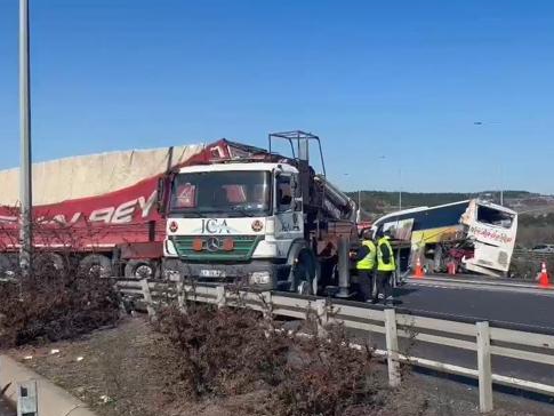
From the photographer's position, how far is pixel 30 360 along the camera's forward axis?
1088 centimetres

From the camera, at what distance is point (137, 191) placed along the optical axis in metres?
19.3

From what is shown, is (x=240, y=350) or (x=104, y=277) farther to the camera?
(x=104, y=277)

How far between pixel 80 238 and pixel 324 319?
10537 millimetres

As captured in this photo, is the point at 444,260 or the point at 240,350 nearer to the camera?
the point at 240,350

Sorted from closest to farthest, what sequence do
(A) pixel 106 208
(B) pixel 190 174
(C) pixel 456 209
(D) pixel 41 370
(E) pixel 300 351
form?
(E) pixel 300 351 → (D) pixel 41 370 → (B) pixel 190 174 → (A) pixel 106 208 → (C) pixel 456 209

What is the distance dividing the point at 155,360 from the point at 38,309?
3.16 metres

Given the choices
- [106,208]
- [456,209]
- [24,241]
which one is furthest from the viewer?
[456,209]

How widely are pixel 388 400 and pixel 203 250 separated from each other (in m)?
8.18

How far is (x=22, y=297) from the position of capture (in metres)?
11.8

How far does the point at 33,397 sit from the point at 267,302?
12.5 feet

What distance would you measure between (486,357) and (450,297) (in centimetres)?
1650

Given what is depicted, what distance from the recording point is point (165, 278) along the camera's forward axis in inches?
562

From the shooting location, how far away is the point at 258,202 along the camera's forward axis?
14.9 m

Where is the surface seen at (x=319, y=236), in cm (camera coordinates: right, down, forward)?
(84, 56, 1731)

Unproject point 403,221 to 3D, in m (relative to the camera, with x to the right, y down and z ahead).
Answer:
(4.97, 0.52, 34.21)

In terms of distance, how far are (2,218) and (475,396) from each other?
612 inches

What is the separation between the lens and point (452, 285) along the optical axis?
29.4 metres

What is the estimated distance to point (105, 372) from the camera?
9.84 metres

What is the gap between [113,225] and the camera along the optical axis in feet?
62.6

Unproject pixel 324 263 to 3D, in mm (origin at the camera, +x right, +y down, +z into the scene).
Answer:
(989, 1146, 17932)

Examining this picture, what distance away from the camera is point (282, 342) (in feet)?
24.9

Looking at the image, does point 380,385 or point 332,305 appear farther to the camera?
point 332,305
